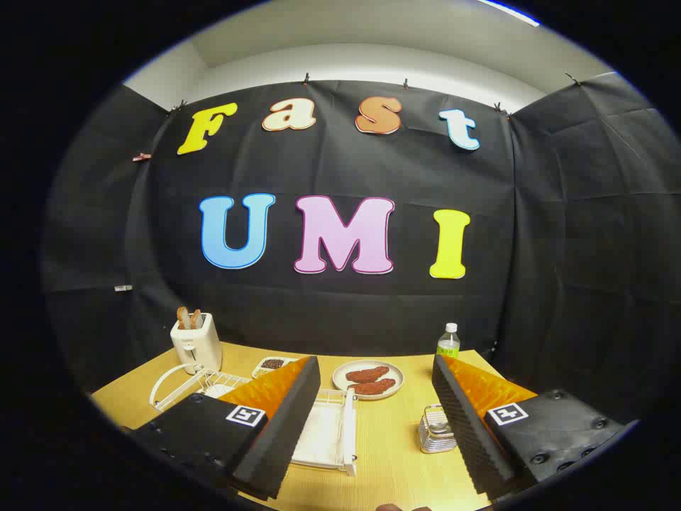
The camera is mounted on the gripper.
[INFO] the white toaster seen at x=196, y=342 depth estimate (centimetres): 51.2
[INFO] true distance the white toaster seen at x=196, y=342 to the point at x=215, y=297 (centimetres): 33.2
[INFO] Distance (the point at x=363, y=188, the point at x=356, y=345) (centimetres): 68.5
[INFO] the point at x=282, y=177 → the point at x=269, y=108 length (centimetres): 44.0
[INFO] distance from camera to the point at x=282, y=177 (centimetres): 82.3
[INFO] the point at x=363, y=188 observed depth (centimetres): 82.9
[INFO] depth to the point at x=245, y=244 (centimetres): 81.9
